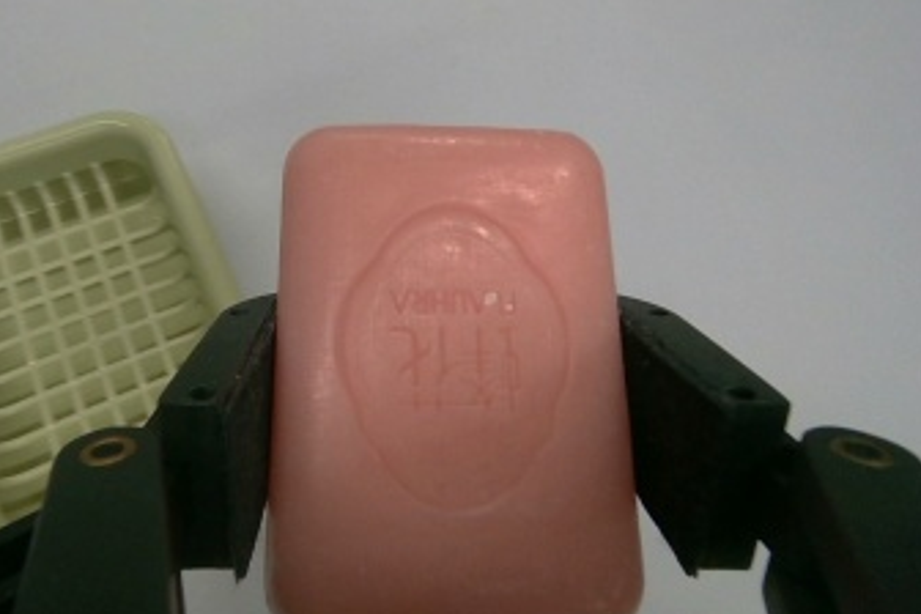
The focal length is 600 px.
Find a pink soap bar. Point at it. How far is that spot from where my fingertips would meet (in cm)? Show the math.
Where the fingertips would meet: pixel (429, 344), depth ~ 11.4 cm
Pink soap bar: pixel (453, 502), depth ~ 7.0 cm
Forward = object depth - fingertip depth = 7.0 - 11.4 = -4.4 cm
Right of the fingertips ~ -0.1 cm
Down from the fingertips ~ 1.6 cm
Straight-line distance = sqrt(forward**2 + right**2 + down**2) = sqrt((-4.4)**2 + (-0.1)**2 + 1.6**2) = 4.7 cm
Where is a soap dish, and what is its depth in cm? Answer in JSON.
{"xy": [56, 280], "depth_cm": 17.8}
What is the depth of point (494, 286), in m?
0.076
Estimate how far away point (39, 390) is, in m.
0.165
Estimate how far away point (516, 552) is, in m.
0.070
